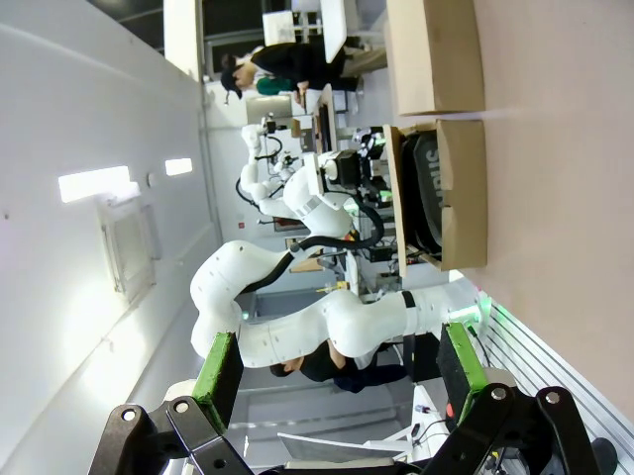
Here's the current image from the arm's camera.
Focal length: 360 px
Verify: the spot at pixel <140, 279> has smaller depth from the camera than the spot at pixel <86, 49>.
no
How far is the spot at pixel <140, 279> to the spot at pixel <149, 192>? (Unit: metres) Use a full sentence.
The real-world distance between the spot at pixel <140, 279> and the spot at pixel <149, 192> is approximately 0.94 meters.
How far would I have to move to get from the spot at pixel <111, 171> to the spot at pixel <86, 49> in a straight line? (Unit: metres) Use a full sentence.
The distance of the spot at pixel <111, 171> from the spot at pixel <86, 49> is about 1.03 meters.
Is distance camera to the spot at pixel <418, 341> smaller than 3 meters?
yes
